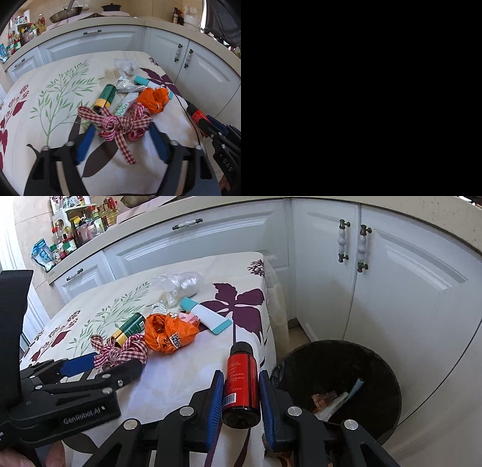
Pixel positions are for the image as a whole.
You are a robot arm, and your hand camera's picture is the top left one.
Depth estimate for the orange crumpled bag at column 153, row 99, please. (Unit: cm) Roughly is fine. 12cm
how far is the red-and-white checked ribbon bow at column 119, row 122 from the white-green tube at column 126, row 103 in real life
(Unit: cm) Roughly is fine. 4cm
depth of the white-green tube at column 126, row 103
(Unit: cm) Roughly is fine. 14cm
